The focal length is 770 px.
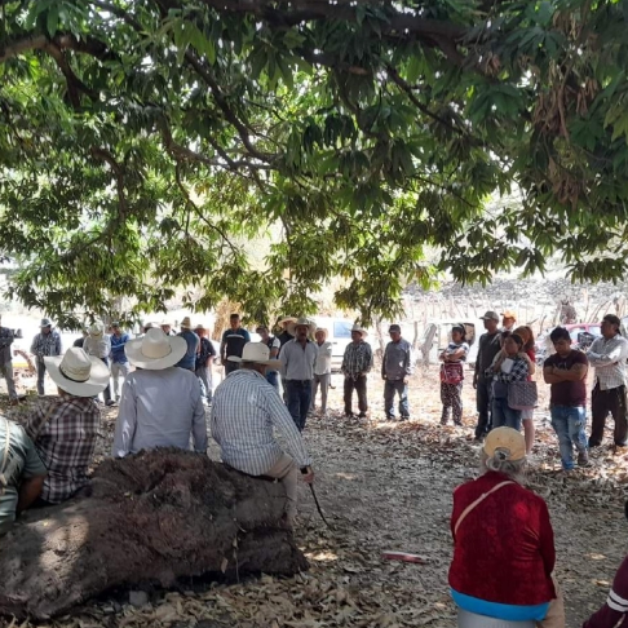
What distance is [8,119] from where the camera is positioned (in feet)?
27.5

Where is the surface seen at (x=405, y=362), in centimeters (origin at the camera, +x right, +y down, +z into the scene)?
(167, 89, 1427)

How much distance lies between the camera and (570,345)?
989 centimetres

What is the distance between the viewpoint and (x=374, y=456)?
37.8 ft

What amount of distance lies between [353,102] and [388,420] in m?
9.64

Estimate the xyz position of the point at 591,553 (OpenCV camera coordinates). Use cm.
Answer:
(257, 222, 720)

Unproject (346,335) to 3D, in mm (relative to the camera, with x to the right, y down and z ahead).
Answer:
(1040, 680, 24527)

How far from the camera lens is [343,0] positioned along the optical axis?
490 cm

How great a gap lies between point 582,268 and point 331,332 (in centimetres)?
1473

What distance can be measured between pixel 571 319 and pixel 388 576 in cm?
2145

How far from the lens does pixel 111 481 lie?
5.12 meters

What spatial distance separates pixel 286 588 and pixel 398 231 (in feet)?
20.5

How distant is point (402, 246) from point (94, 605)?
7023mm

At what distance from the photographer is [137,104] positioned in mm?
7658

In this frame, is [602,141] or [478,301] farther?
[478,301]

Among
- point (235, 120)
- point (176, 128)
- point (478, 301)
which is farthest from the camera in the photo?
point (478, 301)

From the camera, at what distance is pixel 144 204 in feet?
35.6

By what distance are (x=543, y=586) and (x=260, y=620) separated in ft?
5.90

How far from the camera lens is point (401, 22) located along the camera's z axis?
5.03 metres

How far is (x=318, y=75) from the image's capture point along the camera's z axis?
1004cm

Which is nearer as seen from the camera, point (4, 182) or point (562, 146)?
point (562, 146)

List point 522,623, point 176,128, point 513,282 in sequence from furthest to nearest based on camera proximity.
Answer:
1. point 513,282
2. point 176,128
3. point 522,623
